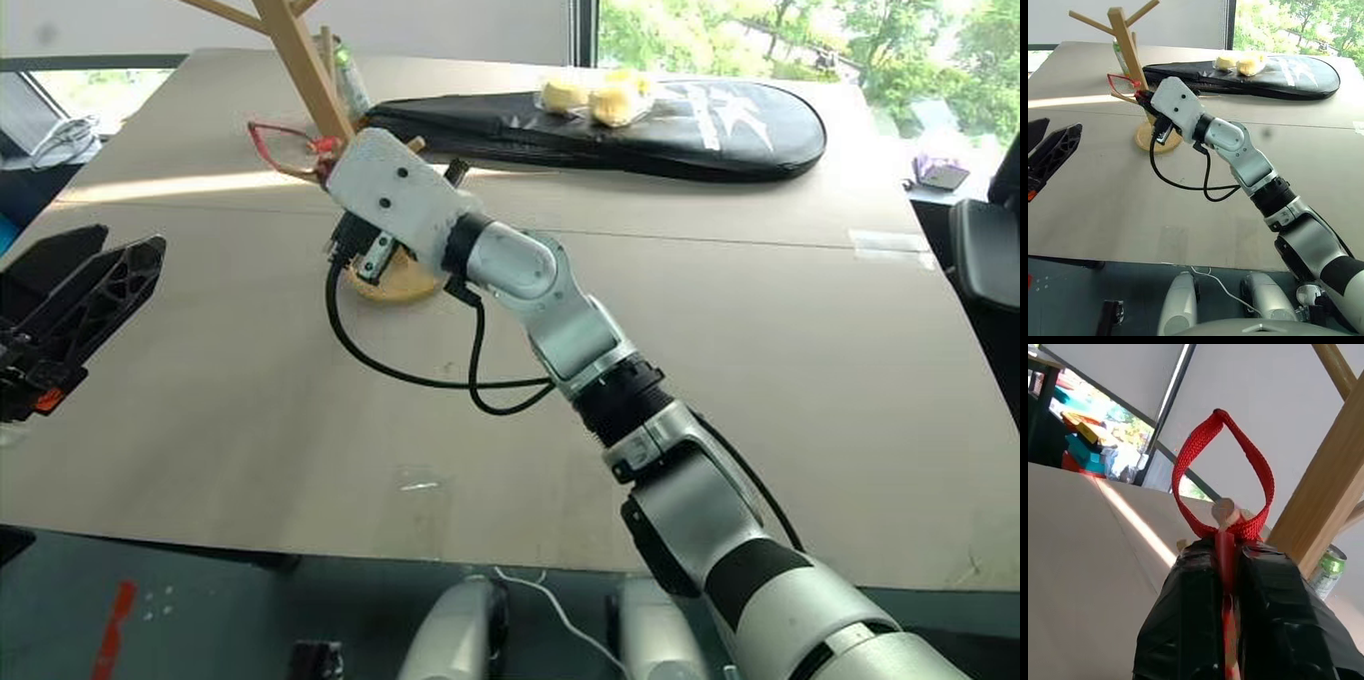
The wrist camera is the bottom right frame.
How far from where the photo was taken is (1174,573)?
7.5 centimetres

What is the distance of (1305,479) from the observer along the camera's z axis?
162mm

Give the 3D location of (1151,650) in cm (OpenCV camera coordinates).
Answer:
(-0.8, 2.4, 6.1)

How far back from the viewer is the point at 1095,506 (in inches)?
20.82

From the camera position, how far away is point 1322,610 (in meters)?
0.065

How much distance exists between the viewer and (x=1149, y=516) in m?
0.573

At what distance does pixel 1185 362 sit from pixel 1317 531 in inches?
42.98

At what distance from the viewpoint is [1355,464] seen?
14.9 centimetres

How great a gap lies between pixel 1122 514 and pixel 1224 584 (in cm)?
47.6

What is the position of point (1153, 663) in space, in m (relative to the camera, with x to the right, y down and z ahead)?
(-0.007, 0.026, 0.059)

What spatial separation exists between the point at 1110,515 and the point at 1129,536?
0.173ft

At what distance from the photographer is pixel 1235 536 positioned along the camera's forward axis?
91 mm

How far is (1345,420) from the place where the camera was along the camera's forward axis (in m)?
0.153

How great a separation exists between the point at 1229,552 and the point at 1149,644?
0.106 ft

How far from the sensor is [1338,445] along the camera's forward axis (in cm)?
15.4

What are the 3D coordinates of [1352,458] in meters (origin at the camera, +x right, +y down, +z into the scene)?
(0.065, -0.023, 0.150)

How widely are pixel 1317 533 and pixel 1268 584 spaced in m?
0.096
